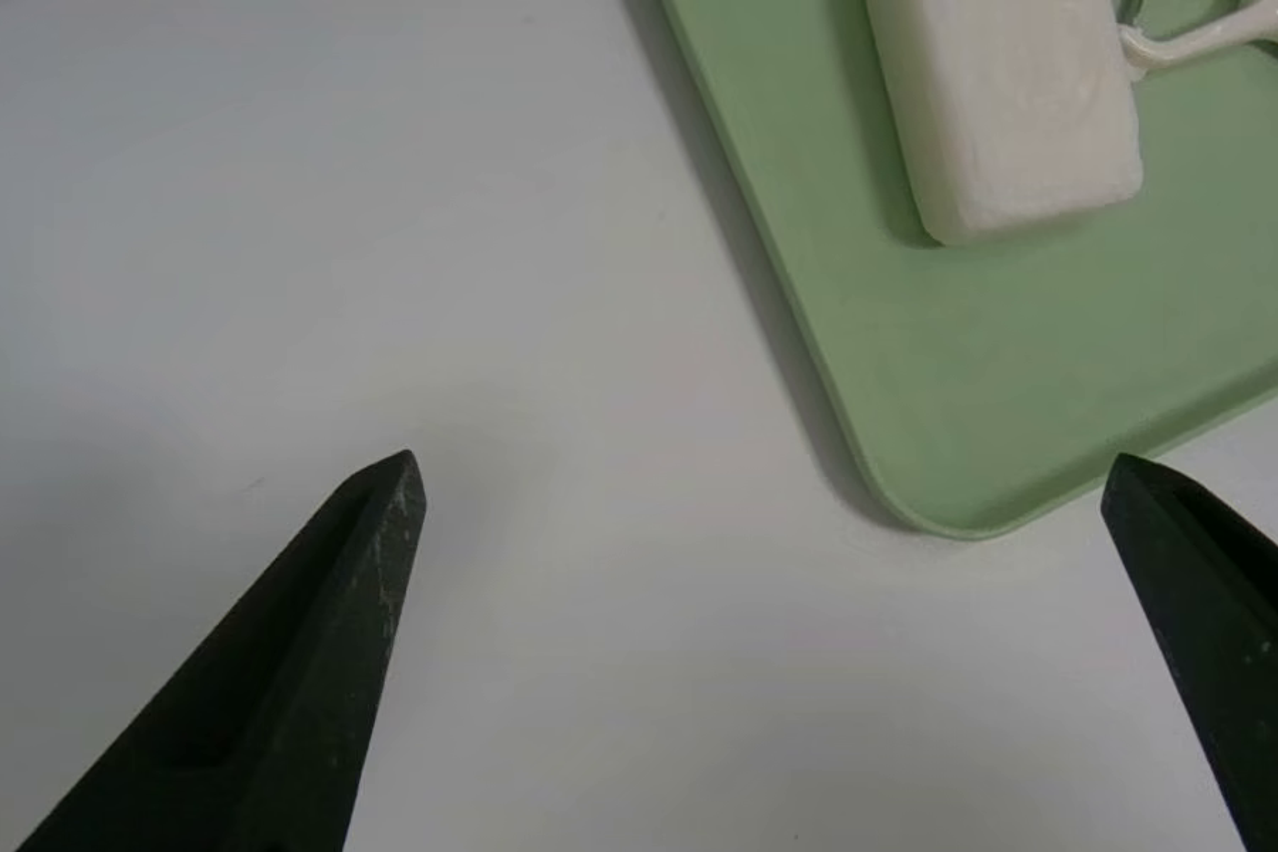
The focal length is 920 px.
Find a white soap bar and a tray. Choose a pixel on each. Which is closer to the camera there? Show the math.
White soap bar: pixel (1008, 80), depth ≈ 24.4 cm
Tray: pixel (1045, 350), depth ≈ 27.3 cm
Comparison: 24.4 < 27.3
Closer to the camera: white soap bar
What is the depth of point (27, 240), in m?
0.219
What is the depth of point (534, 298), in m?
0.244
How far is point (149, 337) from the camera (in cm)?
22.4
